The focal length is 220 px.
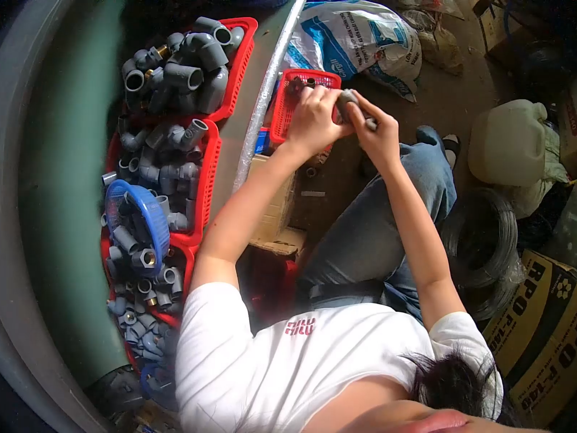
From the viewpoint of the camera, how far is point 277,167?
1.077ft

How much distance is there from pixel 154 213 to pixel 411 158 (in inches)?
17.36

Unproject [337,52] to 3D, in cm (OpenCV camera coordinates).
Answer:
(19.9, -65.5, 69.1)

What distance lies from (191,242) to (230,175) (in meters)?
0.136

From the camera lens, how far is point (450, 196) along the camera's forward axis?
0.364 m

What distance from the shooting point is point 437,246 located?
0.310m

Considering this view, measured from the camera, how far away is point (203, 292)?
0.841 feet

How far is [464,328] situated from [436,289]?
91 mm

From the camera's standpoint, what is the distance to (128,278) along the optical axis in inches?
14.73

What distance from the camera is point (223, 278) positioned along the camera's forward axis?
0.310 m

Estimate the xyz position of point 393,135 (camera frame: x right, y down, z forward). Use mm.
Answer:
(169, -131, 311)

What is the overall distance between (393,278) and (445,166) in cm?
26.5

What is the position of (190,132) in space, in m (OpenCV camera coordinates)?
(-0.140, -0.120, 0.279)

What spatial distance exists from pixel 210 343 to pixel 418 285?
0.344 metres

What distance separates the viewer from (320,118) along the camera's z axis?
1.050 ft

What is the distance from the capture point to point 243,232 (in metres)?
0.337

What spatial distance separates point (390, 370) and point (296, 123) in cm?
37.5

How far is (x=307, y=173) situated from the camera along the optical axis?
980 millimetres

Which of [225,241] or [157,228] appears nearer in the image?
[157,228]
